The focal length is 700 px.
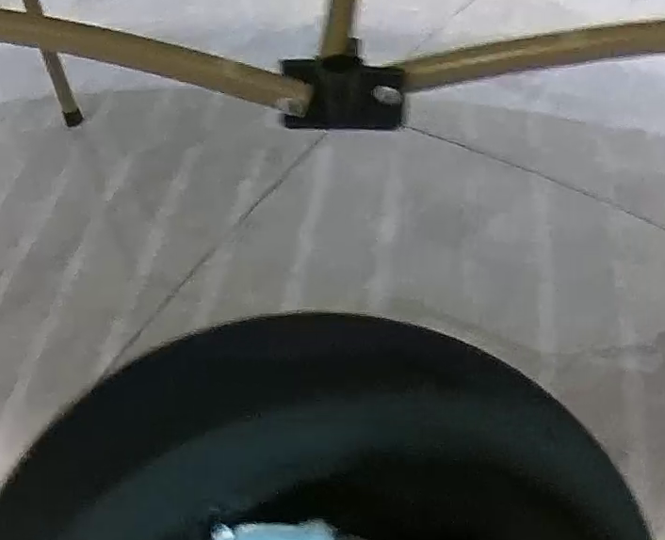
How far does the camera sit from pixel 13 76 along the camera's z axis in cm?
95.7

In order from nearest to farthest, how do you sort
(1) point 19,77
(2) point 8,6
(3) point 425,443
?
(3) point 425,443 < (1) point 19,77 < (2) point 8,6

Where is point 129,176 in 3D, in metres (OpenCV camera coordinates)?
(-0.220, -0.111, 0.752)

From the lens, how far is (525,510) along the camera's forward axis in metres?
0.262

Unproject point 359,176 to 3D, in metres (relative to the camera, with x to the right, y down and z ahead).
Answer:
(0.028, -0.098, 0.725)

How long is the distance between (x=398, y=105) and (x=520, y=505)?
0.166 metres

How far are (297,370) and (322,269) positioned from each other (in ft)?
1.240

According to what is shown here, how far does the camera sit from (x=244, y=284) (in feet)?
2.066

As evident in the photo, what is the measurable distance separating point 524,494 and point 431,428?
46 mm

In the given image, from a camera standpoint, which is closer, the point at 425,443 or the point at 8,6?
the point at 425,443

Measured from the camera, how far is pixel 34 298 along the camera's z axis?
0.639 metres

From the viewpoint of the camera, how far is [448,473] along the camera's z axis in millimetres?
290

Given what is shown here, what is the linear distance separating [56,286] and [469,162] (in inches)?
17.30

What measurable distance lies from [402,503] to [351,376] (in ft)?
0.320

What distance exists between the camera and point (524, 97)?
82.5 centimetres

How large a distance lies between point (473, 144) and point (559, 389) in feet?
1.051

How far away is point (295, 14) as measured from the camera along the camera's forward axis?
3.291 ft

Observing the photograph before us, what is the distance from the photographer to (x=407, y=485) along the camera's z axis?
12.37 inches

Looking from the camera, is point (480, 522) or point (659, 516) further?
point (659, 516)

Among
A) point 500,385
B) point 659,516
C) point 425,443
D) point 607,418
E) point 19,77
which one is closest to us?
point 500,385

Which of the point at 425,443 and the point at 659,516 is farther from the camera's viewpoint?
the point at 659,516

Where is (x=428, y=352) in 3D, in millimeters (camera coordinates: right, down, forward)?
(33, 28, 240)

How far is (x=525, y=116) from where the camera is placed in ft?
2.619
